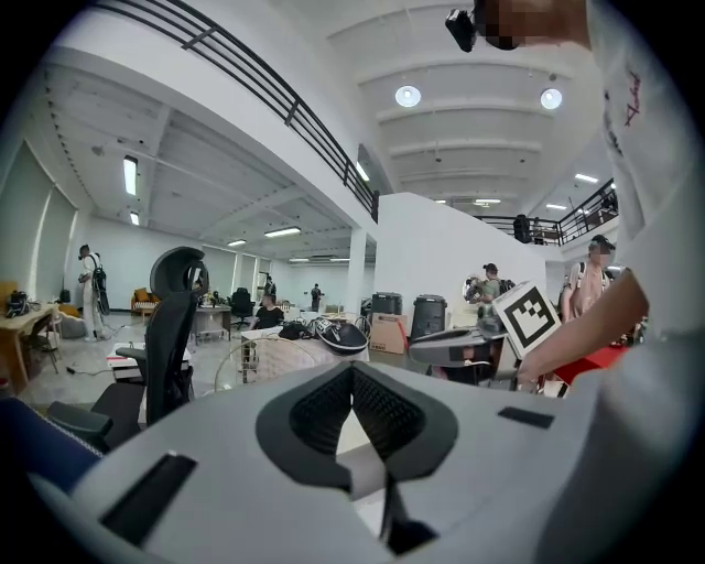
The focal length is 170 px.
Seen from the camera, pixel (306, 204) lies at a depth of 2.92 meters.
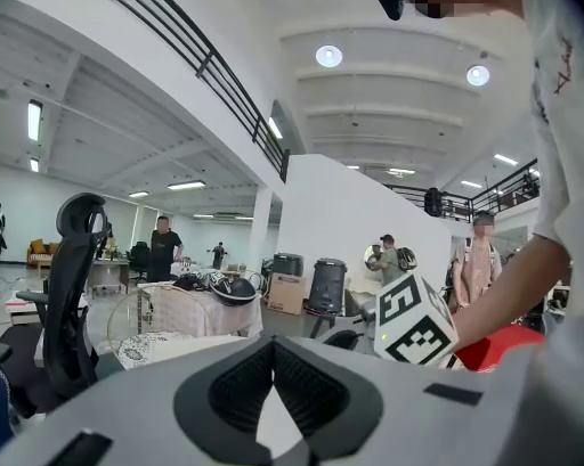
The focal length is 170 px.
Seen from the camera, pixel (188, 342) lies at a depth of 0.38 meters.
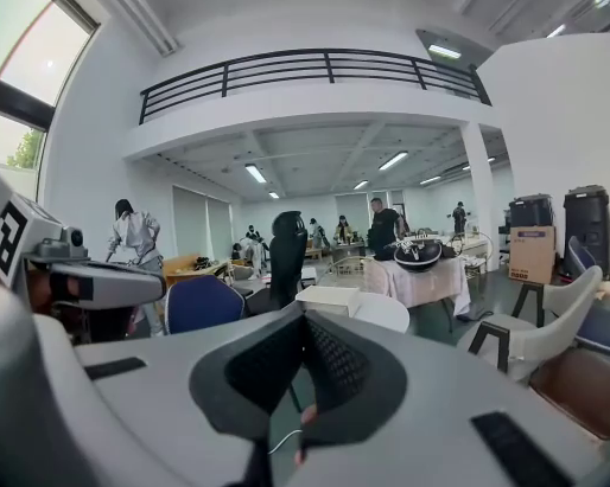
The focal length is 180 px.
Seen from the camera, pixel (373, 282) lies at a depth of 1.49 meters.
